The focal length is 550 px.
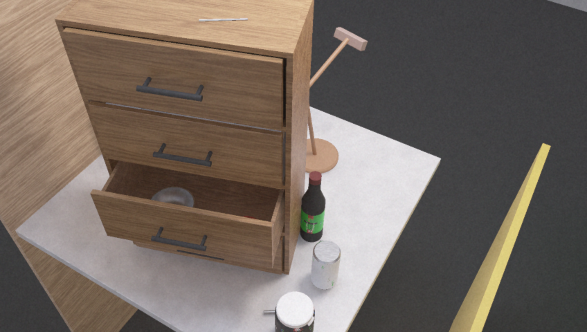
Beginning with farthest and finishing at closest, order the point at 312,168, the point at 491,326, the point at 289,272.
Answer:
the point at 491,326 > the point at 312,168 > the point at 289,272

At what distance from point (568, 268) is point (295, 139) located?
183.0cm

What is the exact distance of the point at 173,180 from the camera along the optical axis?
1.33 metres

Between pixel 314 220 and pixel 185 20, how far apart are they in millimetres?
625

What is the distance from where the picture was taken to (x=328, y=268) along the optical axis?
127.1 cm

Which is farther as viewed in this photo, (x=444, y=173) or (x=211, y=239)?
(x=444, y=173)

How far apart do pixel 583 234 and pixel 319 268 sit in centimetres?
175.1

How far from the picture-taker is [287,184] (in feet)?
3.66

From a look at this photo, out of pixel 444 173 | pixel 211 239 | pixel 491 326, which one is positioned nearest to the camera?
pixel 211 239

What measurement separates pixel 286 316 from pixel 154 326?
1.18m

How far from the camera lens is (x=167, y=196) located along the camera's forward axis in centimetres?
128.8

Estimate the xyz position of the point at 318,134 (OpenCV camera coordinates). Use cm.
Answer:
(7.6, -9.8, 170.9)

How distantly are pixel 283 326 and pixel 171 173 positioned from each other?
0.45m

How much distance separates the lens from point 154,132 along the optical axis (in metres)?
1.07

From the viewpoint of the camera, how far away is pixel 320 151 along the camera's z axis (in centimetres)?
163.6

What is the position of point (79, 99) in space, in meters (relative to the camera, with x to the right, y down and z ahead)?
(-0.572, -0.178, 1.467)

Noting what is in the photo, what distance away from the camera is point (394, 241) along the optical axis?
4.744 feet

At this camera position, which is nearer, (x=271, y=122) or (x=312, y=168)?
(x=271, y=122)

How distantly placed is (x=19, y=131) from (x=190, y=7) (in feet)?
2.11

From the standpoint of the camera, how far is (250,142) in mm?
1030

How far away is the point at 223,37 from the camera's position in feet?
2.96

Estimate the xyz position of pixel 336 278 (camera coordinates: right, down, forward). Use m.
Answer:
(0.103, 0.272, 1.328)

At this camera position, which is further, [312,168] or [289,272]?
[312,168]
